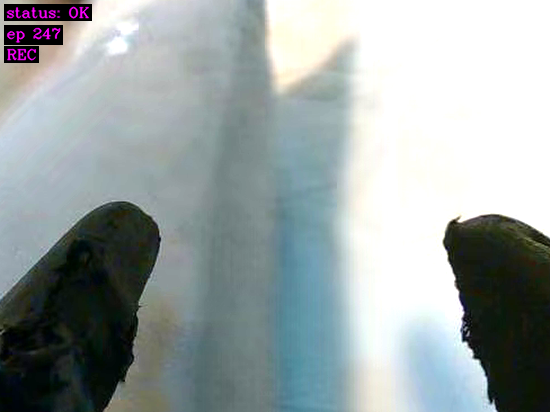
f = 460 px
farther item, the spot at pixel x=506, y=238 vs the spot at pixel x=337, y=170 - The spot at pixel x=337, y=170
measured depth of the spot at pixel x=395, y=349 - 18.8 cm
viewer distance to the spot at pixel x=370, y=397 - 18.5 cm
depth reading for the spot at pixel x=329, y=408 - 19.3 cm
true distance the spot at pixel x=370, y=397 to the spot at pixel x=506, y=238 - 12.2 cm
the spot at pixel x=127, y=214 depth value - 9.4 cm
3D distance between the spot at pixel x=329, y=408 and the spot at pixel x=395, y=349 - 3.7 cm
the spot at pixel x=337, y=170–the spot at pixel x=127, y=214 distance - 17.2 cm
